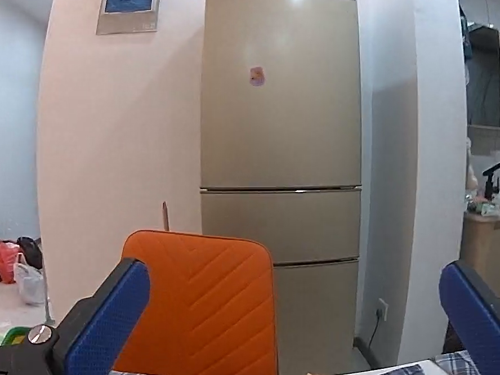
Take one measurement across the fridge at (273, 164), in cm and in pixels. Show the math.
Physical size: about 50.8 cm
Opposite edges: (201, 164), (360, 165)
Size in the image = sqrt((360 - 201)^2 + (165 - 164)^2) = 159 px
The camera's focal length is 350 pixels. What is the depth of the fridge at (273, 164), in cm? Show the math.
Depth = focal length * physical size / size in the image = 350 * 50.8 / 159 = 111.8 cm
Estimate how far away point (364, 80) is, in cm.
165.9
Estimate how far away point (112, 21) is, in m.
1.43
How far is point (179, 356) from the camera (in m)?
0.62
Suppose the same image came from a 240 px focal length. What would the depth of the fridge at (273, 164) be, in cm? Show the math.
Depth = focal length * physical size / size in the image = 240 * 50.8 / 159 = 76.7 cm
